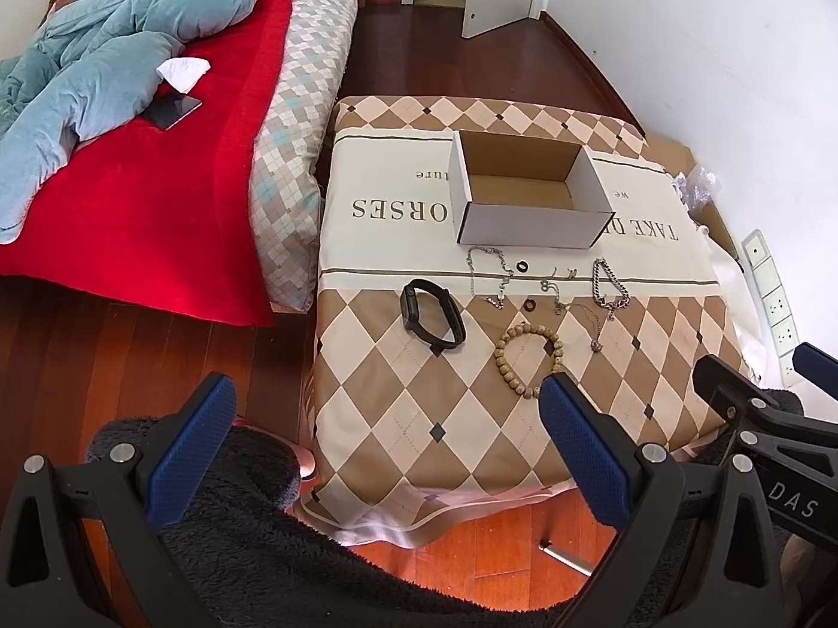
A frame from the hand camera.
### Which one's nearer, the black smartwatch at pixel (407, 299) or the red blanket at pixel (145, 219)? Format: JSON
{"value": "black smartwatch"}

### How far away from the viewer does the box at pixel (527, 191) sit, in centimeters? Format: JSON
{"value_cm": 46.4}

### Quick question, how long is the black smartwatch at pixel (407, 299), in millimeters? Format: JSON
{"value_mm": 79}

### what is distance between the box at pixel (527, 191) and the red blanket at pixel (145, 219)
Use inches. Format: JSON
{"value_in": 21.7}

